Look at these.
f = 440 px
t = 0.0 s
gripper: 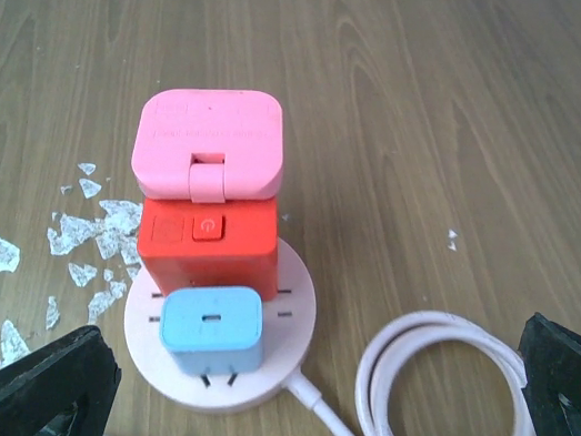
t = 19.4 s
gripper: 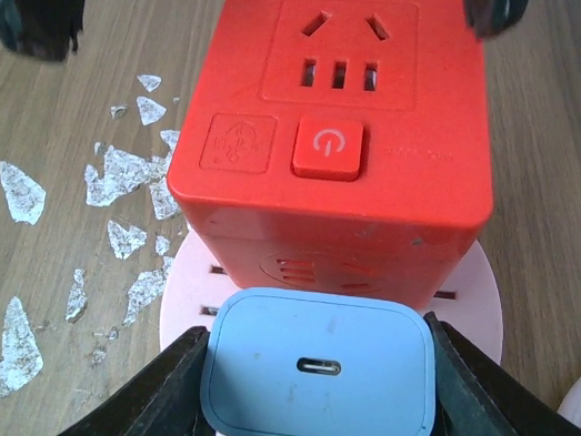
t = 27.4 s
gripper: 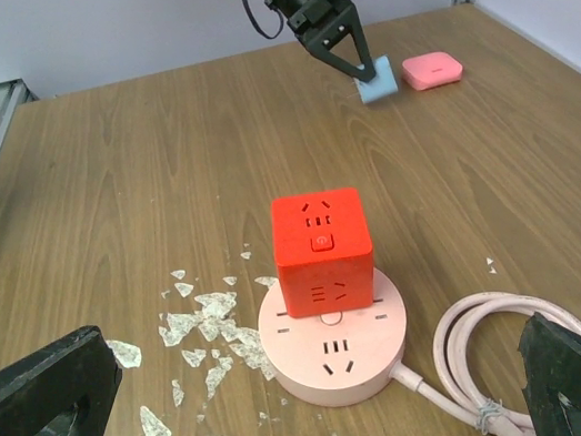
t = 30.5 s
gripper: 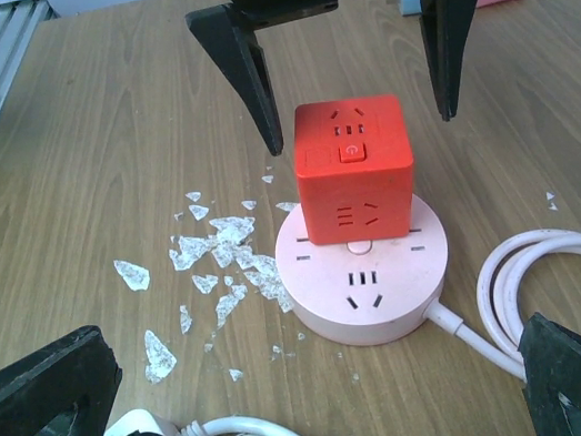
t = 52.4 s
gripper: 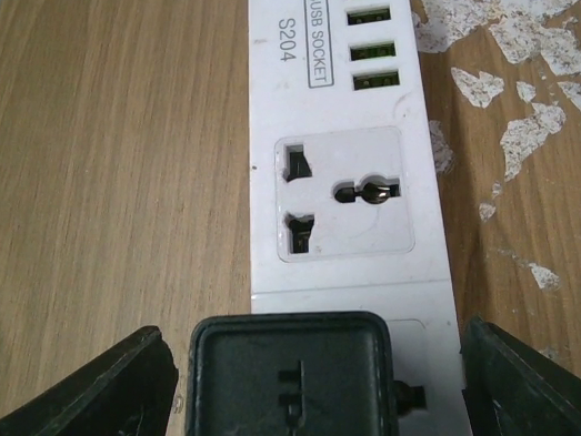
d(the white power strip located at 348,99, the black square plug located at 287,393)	0.08 metres.
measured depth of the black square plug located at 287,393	0.05 metres.
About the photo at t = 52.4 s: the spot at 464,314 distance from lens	0.13 metres.
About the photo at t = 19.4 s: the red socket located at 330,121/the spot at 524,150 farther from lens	The spot at 524,150.
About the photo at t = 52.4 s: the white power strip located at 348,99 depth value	0.12 metres.
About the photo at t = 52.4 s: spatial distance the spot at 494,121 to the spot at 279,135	0.07 metres.
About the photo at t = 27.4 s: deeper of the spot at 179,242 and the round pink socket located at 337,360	The spot at 179,242.
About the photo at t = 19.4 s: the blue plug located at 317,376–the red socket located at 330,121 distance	0.05 metres.
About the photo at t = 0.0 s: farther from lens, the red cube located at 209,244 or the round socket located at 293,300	The round socket.
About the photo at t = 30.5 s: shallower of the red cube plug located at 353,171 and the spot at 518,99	The red cube plug located at 353,171.
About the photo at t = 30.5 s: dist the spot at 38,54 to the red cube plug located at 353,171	0.49 metres.
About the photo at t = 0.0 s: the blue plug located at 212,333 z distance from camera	0.19 metres.
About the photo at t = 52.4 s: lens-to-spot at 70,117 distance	0.17 metres.
